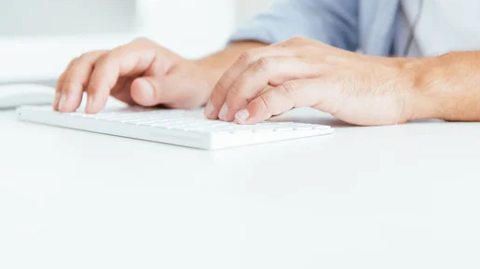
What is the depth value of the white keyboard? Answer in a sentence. Its depth is about 931 mm.
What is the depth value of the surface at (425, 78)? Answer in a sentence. Its depth is about 1024 mm.
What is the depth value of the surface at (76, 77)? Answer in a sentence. Its depth is about 1113 mm.
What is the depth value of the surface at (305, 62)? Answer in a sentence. Its depth is about 982 mm.
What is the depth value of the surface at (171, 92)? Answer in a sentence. Its depth is about 1146 mm.
